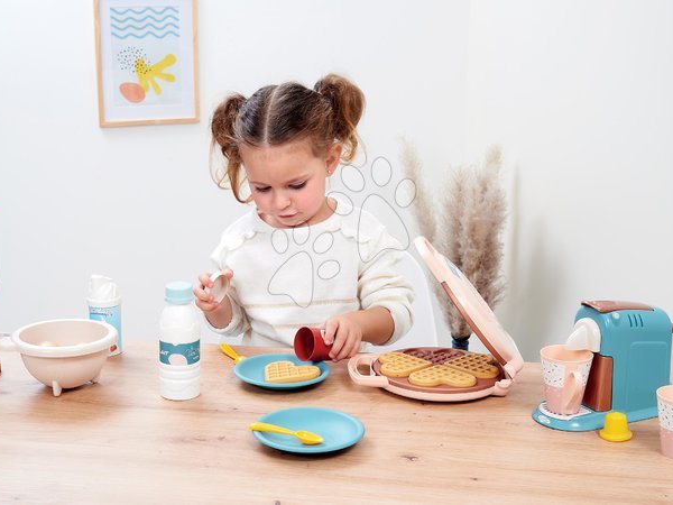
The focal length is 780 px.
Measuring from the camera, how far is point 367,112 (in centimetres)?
286

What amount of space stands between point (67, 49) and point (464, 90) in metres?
1.48

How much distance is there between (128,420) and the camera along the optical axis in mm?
1145

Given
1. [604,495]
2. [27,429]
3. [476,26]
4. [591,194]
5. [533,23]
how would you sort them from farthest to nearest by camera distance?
1. [476,26]
2. [533,23]
3. [591,194]
4. [27,429]
5. [604,495]

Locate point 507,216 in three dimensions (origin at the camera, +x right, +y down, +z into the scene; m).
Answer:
(0.52, -0.11, 2.37)

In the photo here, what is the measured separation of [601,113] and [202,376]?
3.63 ft

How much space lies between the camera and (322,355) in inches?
53.3

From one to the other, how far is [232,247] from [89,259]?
1.55m

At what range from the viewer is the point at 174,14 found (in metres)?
2.83

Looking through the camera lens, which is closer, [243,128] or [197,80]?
[243,128]

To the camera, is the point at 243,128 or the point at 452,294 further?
the point at 243,128

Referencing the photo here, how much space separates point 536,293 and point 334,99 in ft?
3.33

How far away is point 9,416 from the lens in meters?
1.16

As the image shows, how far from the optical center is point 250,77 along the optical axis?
2861 mm

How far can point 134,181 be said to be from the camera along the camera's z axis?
2.97m

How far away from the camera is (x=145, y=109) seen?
289cm

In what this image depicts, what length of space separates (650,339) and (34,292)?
2553mm

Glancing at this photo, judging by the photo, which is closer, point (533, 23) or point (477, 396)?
point (477, 396)

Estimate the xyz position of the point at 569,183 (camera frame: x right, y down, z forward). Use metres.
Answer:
(0.60, -0.18, 2.00)

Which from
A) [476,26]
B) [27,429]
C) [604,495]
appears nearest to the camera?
[604,495]

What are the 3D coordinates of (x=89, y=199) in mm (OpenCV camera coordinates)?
(-950, -205, 2996)

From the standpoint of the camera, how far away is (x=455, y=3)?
9.10ft

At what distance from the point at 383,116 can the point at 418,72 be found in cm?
20
